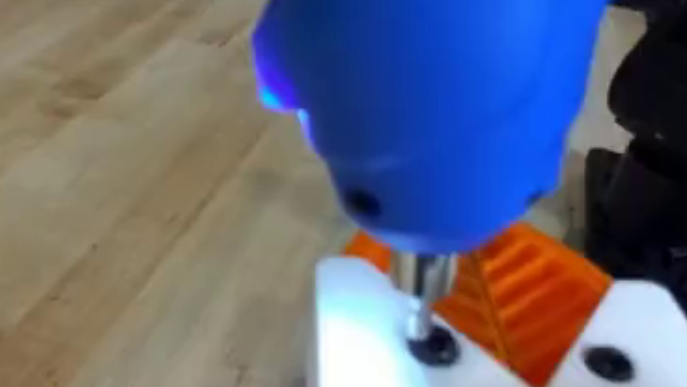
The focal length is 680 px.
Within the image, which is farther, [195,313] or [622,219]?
[622,219]

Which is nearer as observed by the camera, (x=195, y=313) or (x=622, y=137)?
(x=195, y=313)

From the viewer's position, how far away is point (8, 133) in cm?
48.1

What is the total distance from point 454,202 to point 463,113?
0.015 metres

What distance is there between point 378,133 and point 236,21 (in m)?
0.637

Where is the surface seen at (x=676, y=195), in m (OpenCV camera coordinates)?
(0.188, 0.001, 0.406)

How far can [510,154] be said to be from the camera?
0.091 meters

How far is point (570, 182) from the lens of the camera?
53.2 centimetres

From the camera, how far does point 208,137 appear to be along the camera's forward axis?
20.27 inches

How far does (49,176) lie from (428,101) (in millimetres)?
420

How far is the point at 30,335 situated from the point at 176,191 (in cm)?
14.3

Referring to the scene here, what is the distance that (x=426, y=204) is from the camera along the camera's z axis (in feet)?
0.310

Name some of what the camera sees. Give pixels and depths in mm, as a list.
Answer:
- screwdriver [454, 27]: 77 mm

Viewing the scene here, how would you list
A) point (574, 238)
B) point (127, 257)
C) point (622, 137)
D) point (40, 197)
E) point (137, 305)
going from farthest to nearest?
1. point (622, 137)
2. point (574, 238)
3. point (40, 197)
4. point (127, 257)
5. point (137, 305)

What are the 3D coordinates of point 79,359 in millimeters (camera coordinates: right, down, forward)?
(-134, 84, 335)

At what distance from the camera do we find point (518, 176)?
95 millimetres

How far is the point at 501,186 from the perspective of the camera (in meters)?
0.095

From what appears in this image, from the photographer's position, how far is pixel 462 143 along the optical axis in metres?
0.088
